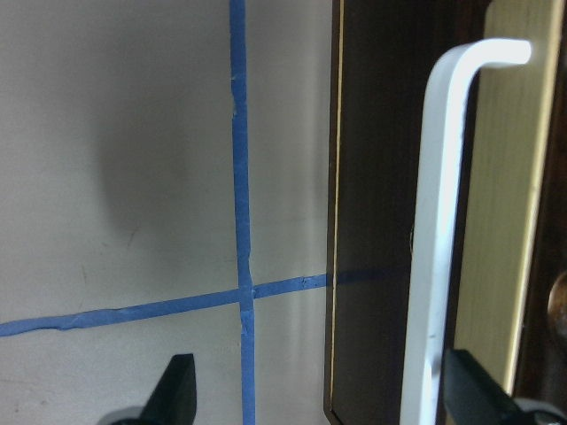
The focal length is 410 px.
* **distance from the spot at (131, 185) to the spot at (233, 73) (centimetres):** 9
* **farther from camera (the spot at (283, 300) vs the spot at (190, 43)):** spot at (283, 300)
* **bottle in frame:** no
